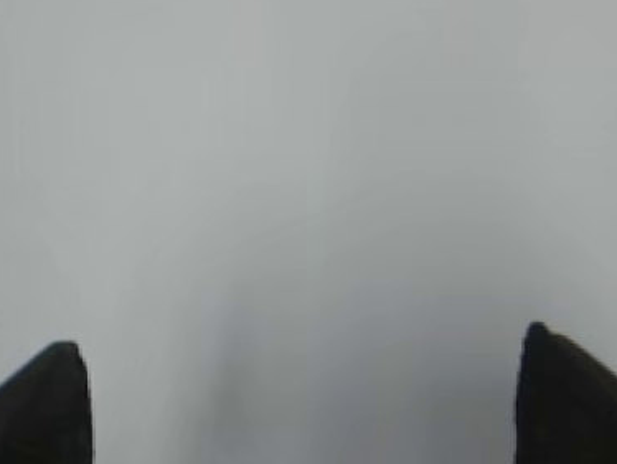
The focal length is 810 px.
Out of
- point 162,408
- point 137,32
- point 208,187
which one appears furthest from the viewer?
point 137,32

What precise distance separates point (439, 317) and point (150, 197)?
0.306 ft

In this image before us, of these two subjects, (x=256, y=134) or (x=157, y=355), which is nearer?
(x=157, y=355)

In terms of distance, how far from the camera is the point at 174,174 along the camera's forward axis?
0.249 meters

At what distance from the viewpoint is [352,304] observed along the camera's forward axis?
0.224m

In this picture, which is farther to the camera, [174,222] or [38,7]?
[38,7]

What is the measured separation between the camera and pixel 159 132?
0.257 m

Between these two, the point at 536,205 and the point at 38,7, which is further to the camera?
the point at 38,7

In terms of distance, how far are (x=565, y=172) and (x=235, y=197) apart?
0.325 ft

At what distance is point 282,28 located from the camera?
277mm

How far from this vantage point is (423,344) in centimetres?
21.8

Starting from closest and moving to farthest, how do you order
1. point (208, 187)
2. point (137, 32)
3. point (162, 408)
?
point (162, 408) → point (208, 187) → point (137, 32)

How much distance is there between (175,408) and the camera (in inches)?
8.37

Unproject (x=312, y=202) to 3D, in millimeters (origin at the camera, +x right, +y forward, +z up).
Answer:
(1, 241, 9)

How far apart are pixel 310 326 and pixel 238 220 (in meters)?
0.040

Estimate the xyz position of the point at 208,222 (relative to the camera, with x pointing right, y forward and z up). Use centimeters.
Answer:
(-3.0, 24.0, 0.3)

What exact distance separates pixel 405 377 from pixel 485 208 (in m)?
0.057

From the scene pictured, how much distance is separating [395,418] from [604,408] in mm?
117

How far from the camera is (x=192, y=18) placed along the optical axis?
28.1 centimetres

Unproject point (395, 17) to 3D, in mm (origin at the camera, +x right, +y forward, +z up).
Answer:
(30, 277, 74)

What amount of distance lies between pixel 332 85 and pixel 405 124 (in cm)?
2.8

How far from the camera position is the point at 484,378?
212mm

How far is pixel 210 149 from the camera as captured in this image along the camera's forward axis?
0.253 metres
